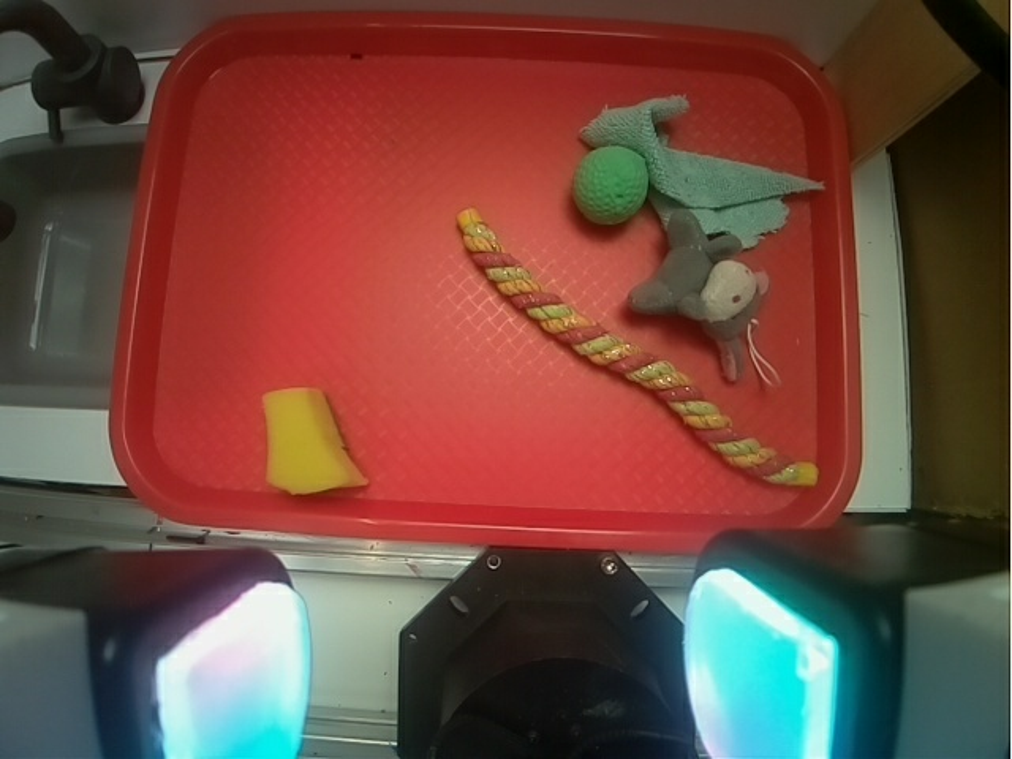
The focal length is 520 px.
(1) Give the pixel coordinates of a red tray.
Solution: (x=315, y=192)
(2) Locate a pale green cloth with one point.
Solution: (x=696, y=165)
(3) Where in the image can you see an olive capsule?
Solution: Can't see any olive capsule
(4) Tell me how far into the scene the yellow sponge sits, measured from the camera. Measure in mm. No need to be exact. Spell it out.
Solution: Two hundred sixty millimetres
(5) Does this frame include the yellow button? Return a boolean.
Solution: False
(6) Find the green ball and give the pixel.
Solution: (x=611, y=184)
